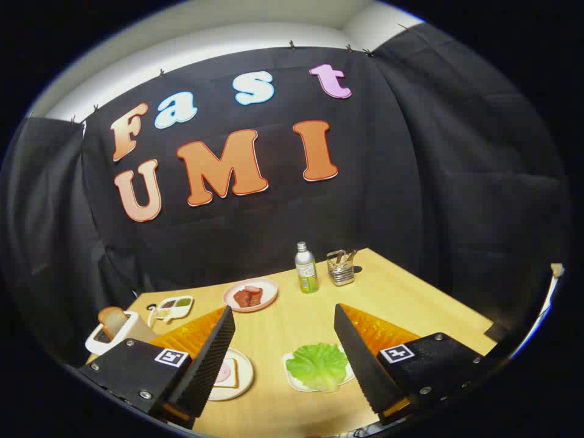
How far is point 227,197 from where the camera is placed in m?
0.84

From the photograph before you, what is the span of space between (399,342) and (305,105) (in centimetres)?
98.6

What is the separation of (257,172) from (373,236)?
65.9 cm

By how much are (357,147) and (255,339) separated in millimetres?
952

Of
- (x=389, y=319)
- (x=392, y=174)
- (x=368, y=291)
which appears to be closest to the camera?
(x=389, y=319)

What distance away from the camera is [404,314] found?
1.355 feet

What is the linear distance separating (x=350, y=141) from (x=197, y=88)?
0.83 m

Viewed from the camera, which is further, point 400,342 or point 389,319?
point 389,319

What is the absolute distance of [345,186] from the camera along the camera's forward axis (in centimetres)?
88.4

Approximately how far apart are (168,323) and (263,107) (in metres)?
1.07

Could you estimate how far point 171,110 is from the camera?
71.8cm

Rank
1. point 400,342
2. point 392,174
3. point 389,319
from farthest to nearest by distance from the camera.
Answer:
point 392,174 > point 389,319 > point 400,342

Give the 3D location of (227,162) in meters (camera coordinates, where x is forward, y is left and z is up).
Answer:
(0.805, 0.275, 0.283)

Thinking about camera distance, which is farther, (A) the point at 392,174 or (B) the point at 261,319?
(A) the point at 392,174

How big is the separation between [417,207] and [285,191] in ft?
2.25

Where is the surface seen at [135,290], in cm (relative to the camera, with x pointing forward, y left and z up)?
(87.7, 97.3, -50.0)

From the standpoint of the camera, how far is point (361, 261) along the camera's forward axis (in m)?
0.80

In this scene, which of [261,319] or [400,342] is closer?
[400,342]

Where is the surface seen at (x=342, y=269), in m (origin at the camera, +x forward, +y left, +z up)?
(0.637, -0.173, -0.195)

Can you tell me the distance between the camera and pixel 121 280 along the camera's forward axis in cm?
81.0

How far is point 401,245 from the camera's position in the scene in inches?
36.92

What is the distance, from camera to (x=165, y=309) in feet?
1.84

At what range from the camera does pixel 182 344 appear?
0.07 m
